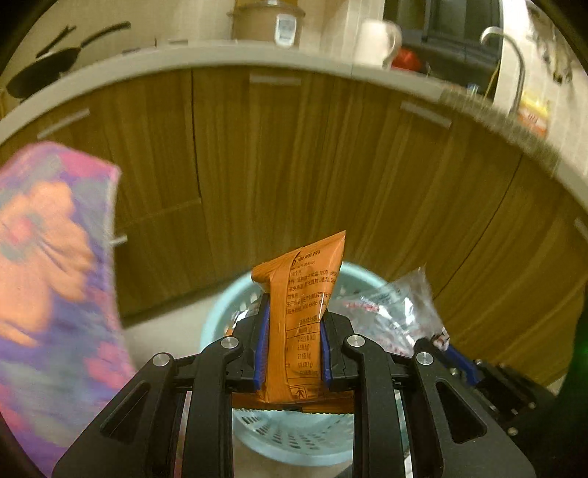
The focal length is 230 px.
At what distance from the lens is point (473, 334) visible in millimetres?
441

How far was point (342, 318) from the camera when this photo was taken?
0.306ft

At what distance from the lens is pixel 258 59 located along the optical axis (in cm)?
37.4

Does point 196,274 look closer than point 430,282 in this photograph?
No

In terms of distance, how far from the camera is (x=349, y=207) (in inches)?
29.49

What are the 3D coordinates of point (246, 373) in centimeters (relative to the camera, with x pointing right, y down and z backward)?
(-1.6, 4.4, -6.7)

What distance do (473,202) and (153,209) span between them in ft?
2.490

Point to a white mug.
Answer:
[375,42]

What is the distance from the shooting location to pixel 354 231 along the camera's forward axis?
766mm

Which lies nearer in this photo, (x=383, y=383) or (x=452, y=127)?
(x=383, y=383)

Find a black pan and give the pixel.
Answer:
(43, 70)

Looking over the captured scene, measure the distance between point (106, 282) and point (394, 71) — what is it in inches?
25.69

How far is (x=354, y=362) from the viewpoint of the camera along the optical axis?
0.071 metres

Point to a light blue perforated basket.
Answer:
(290, 437)

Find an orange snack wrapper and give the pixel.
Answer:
(302,305)

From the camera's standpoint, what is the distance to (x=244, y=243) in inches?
29.74

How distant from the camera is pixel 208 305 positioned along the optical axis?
2.591 feet

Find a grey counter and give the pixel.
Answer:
(183, 62)

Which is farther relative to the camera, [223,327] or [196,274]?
[196,274]

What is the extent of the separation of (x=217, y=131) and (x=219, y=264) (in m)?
0.443

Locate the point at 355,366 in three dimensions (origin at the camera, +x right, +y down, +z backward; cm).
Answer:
(2.1, 4.3, -6.9)

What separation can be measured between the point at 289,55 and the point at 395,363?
1.945ft
